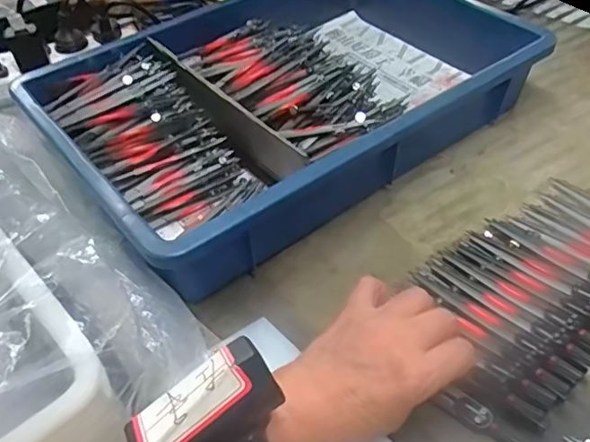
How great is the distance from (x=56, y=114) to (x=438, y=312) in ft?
1.206

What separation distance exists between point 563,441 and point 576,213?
205mm

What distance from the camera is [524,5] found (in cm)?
69.0

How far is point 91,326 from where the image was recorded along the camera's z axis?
28.3 cm

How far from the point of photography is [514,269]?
15.45 inches

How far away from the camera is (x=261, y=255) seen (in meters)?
0.415

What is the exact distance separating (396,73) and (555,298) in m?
0.333

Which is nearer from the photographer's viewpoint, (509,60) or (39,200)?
(39,200)

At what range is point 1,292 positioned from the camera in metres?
0.295

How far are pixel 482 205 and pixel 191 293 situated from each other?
260 mm

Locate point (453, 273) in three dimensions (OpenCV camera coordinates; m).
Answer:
(0.119, 0.040, 0.397)

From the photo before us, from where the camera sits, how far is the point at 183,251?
34.4 centimetres

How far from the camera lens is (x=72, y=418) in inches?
10.03

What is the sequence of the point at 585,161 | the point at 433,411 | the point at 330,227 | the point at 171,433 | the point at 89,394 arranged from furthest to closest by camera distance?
the point at 585,161 > the point at 330,227 > the point at 433,411 > the point at 89,394 > the point at 171,433

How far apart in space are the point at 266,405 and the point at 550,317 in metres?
0.213

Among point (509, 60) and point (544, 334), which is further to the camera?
point (509, 60)

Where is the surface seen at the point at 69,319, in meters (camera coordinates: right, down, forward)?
(-0.118, 0.052, 0.282)

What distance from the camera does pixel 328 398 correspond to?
0.282 metres

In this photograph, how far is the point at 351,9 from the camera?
0.692m

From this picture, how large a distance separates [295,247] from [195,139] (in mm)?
139

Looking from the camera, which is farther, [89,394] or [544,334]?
[544,334]

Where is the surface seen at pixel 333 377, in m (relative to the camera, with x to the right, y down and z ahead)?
(0.021, 0.085, 0.289)

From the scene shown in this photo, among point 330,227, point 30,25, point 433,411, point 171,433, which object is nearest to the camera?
point 171,433
